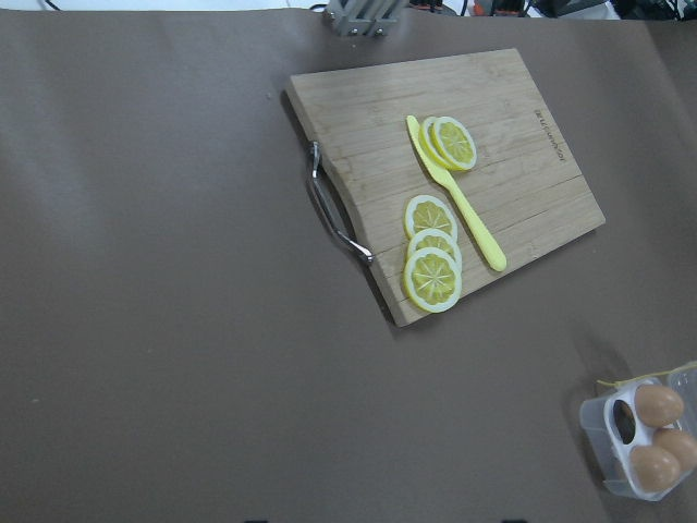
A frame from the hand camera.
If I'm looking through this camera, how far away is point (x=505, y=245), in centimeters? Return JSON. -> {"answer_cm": 50.8}
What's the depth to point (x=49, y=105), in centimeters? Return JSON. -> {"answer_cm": 35.9}
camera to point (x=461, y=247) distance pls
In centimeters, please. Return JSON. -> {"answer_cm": 47.8}
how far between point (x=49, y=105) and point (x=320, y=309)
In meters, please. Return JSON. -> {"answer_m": 0.248}
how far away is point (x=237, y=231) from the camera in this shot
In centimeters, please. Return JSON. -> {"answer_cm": 39.7}
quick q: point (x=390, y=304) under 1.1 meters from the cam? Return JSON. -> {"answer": true}
